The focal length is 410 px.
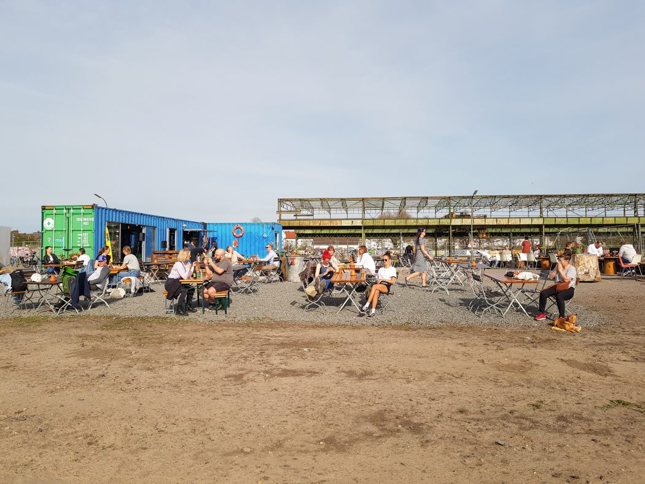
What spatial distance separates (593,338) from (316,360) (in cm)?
402

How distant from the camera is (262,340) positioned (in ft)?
18.9

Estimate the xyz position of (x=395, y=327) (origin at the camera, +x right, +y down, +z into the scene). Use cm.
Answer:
(117, 137, 667)

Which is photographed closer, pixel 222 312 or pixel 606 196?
pixel 222 312

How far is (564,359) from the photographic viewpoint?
4.73m

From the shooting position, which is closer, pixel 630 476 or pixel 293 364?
pixel 630 476

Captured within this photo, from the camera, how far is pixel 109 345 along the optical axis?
5.47 metres

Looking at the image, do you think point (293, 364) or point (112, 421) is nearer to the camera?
point (112, 421)

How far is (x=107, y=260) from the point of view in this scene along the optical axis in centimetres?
1023

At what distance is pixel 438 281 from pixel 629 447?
28.0ft

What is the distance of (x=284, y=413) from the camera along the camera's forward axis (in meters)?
3.29

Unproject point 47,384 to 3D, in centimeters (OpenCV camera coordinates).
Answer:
(-263, 136, 396)

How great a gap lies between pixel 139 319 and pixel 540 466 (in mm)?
6708

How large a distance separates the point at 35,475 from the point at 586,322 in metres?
7.50

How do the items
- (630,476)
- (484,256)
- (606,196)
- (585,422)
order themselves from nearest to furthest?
(630,476)
(585,422)
(484,256)
(606,196)

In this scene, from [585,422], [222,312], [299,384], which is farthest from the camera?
[222,312]

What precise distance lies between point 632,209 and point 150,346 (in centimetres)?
3794

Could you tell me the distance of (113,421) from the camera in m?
3.15

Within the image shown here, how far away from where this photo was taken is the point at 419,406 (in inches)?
134

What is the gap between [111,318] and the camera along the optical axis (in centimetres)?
748

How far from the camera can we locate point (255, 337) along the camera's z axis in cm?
595

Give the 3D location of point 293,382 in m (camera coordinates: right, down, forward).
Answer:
(-0.28, 1.36, 4.01)

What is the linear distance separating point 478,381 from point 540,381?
1.95ft
